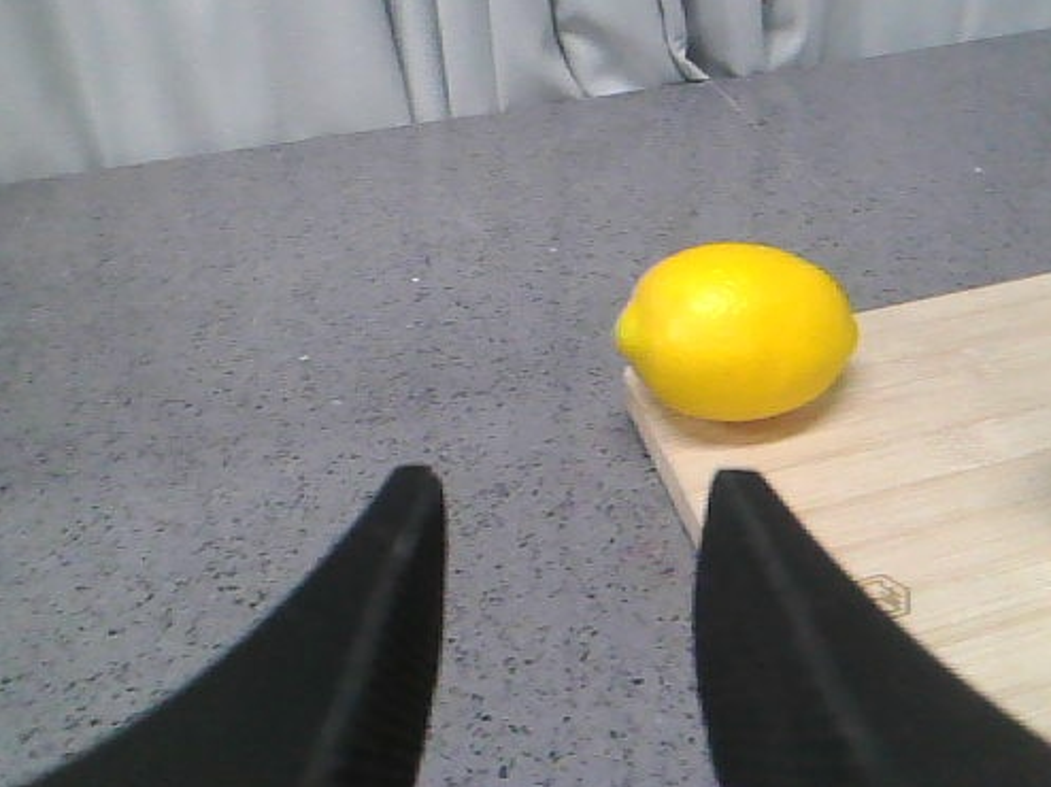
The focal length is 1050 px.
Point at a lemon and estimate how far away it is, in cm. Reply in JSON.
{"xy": [735, 328], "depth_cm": 34.9}
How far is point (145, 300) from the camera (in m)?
0.53
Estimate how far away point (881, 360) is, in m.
0.42
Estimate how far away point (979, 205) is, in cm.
55.9
